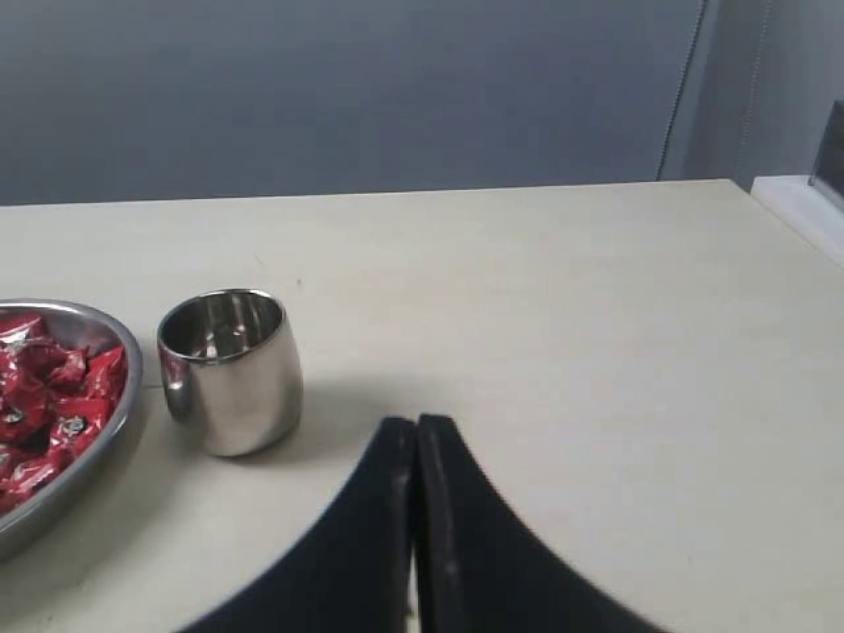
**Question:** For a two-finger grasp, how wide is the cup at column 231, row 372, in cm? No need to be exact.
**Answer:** 7 centimetres

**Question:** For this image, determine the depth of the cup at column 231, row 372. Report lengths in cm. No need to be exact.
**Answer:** 33 centimetres

